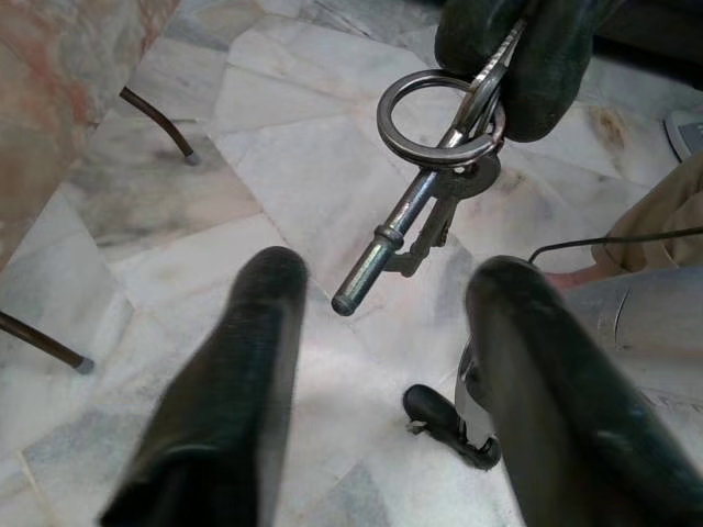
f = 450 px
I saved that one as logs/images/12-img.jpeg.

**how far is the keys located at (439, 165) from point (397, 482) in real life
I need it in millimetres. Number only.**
763

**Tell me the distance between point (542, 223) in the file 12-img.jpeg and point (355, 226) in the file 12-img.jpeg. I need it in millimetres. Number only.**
448

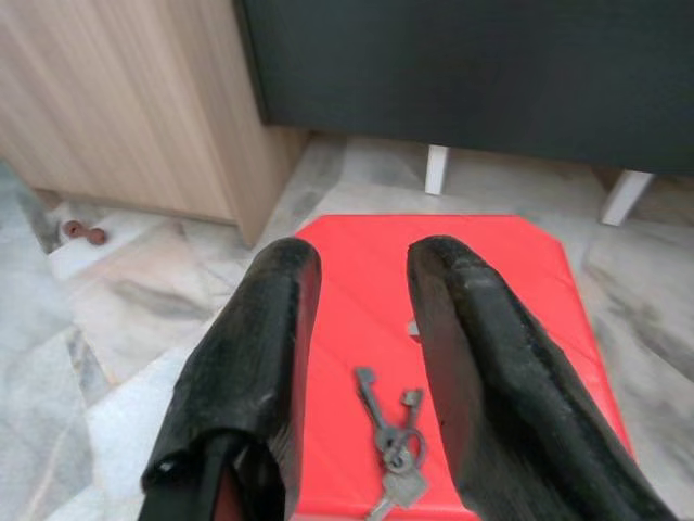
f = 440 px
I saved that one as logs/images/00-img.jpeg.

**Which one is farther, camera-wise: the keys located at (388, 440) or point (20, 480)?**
point (20, 480)

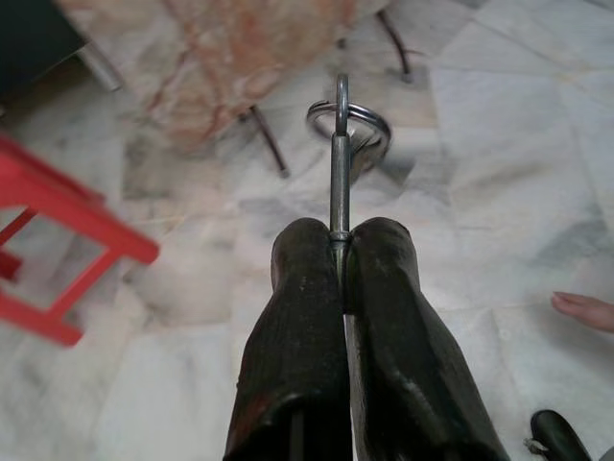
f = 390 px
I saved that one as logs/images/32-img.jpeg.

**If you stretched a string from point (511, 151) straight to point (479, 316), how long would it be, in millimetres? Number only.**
443

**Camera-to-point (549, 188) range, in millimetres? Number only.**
930

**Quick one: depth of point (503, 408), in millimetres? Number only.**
759

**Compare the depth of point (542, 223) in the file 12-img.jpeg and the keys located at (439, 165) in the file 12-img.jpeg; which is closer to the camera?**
keys located at (439, 165) in the file 12-img.jpeg

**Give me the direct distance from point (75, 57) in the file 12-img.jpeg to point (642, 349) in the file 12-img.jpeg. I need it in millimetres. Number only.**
756

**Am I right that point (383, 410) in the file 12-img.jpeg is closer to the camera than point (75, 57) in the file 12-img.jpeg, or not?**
no

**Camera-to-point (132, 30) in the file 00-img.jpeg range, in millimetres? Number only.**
633

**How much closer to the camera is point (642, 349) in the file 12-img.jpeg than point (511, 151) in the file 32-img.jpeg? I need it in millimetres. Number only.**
710

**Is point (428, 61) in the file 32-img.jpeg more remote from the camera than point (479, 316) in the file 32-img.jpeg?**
yes

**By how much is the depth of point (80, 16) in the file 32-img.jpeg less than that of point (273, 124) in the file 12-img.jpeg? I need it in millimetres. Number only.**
468

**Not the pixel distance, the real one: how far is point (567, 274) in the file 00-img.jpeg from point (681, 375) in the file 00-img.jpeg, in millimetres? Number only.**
609

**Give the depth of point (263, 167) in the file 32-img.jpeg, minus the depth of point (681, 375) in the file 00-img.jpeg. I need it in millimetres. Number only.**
338

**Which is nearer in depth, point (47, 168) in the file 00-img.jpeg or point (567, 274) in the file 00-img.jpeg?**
point (567, 274) in the file 00-img.jpeg

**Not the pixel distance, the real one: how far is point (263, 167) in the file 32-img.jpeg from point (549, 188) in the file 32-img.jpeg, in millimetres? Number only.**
741

